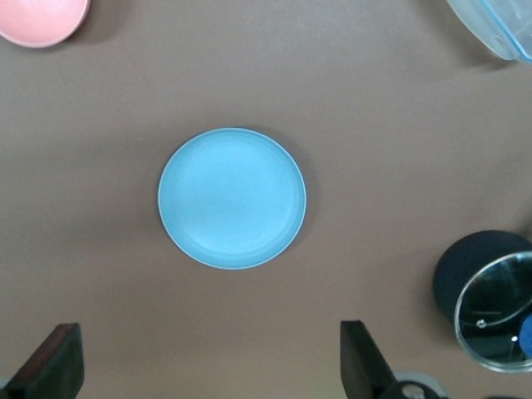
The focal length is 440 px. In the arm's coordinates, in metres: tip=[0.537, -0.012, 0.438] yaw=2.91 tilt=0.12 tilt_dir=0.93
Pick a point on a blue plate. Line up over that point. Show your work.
Blue plate: pixel (233, 200)
Where the gripper would land: (245, 139)
Offset right in the picture ≈ -0.020 m
Offset up in the picture ≈ -0.086 m
Picture right, in the arm's axes = (cos(yaw), sin(yaw)) = (cos(2.91), sin(2.91)) = (-0.973, 0.230)
Picture up, in the arm's axes = (-sin(yaw), cos(yaw)) = (-0.230, -0.973)
Move = offset right × picture right + offset up × picture up = -0.020 × (-0.973, 0.230) + (-0.086) × (-0.230, -0.973) = (0.039, 0.079) m
Goal = tip + move = (0.537, -0.012) + (0.039, 0.079) = (0.576, 0.067) m
Distance to move = √(0.039² + 0.079²) = 0.088 m
Already lined up (within 0.02 m)? 0.088 ≥ 0.02, so no
